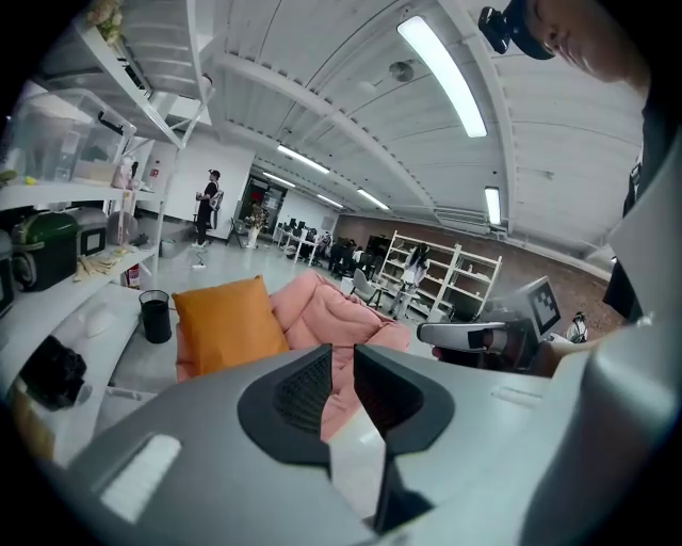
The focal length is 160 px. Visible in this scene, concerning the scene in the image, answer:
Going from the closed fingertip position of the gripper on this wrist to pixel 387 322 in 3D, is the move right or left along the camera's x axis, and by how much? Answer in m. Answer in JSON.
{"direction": "right", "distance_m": 0.166}

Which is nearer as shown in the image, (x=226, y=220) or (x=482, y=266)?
(x=482, y=266)

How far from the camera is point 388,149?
2377 millimetres

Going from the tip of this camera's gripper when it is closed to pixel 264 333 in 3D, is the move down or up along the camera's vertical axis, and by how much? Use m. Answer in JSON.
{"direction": "down", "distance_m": 0.192}

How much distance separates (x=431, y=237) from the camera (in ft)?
14.596

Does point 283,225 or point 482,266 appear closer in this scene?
point 482,266

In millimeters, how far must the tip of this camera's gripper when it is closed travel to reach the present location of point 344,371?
486

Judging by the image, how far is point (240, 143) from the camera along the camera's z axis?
3319mm

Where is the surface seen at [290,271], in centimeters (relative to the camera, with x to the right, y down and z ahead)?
(-127.3, 6.5, 375.2)

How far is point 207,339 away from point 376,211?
18.675 ft

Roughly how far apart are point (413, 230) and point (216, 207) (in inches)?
214.78

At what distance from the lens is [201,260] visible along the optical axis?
7.637ft

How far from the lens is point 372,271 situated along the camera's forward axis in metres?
5.221

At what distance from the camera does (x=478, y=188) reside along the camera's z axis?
2.181 metres

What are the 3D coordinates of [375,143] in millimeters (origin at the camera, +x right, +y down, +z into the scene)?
(533, -2065, 2222)

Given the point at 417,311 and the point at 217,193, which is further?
the point at 417,311

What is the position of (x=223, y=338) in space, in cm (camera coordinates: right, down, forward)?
(-39.9, 23.3, 43.6)

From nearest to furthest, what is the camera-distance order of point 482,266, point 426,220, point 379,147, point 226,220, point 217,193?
point 379,147
point 217,193
point 482,266
point 226,220
point 426,220

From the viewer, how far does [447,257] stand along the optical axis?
12.757 feet

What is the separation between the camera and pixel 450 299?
3514mm

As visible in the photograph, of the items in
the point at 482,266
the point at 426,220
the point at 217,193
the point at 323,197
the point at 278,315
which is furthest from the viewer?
the point at 323,197

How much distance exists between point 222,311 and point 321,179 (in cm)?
526.1

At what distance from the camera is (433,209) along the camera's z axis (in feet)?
12.344

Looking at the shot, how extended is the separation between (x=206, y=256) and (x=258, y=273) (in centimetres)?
112.8

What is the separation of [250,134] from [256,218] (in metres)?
2.261

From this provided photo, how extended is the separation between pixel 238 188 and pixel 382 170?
3.942 metres

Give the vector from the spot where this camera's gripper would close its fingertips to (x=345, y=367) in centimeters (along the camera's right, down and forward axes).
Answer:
(0.1, 29.7, 40.5)
